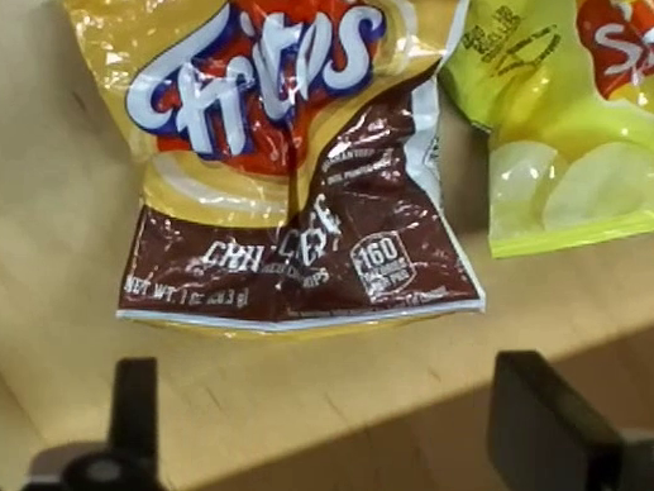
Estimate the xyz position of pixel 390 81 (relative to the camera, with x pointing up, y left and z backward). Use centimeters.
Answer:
(4.6, -1.7, -27.6)

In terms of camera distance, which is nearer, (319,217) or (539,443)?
(539,443)

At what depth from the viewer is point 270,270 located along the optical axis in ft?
0.97

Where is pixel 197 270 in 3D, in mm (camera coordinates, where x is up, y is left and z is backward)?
(-8, 42, -300)

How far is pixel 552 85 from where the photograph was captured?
0.28m

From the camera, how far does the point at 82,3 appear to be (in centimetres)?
26.9

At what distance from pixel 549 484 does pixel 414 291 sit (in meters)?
0.14

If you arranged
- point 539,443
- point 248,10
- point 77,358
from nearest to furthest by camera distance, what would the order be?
point 539,443 → point 248,10 → point 77,358

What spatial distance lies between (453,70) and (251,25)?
2.53 inches

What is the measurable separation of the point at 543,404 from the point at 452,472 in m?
0.23

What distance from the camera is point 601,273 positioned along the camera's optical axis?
1.144 feet

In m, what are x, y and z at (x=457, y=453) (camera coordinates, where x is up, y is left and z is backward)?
(-0.082, -0.050, -0.373)

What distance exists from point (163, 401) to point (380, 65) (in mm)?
161

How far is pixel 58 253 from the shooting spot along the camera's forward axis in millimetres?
331

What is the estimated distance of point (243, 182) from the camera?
0.955ft

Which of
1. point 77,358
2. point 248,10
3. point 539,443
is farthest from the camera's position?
point 77,358

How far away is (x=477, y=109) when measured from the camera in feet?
0.98

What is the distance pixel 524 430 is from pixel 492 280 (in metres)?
0.19

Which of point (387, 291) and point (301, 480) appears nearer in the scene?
point (387, 291)

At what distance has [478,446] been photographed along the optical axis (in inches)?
14.71

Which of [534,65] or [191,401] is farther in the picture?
[191,401]

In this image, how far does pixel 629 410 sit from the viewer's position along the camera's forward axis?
0.37m

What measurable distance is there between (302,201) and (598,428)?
0.528ft
